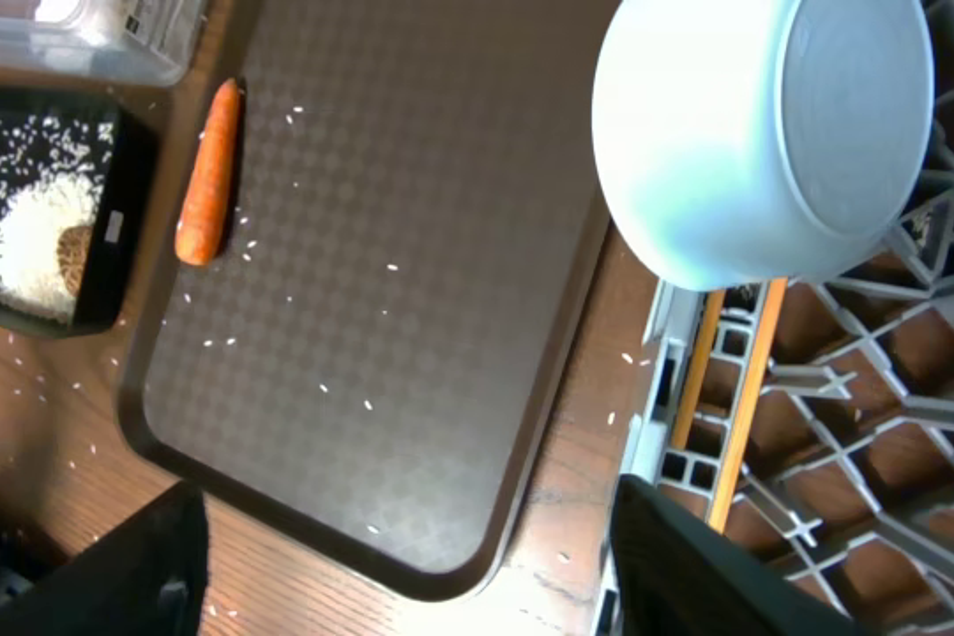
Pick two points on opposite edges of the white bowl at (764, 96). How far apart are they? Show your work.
Real span ~ 10.6 cm
Edges: (594, 144), (924, 144)
Span in the image = 924 - 594 = 330 px
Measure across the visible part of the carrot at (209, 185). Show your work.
Real span ~ 13.3 cm
Edges: (191, 264), (234, 84)
Span in the image = sqrt((234 - 191)**2 + (264 - 84)**2) = 185 px
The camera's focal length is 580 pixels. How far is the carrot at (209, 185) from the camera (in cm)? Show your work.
Depth = focal length * real span / span in the image = 580 * 13.3 / 185 = 41.7 cm
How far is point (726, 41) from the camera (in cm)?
15.6
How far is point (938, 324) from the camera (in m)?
0.26
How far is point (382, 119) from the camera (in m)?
0.38
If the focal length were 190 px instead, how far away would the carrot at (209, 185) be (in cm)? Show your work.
Depth = focal length * real span / span in the image = 190 * 13.3 / 185 = 13.7 cm
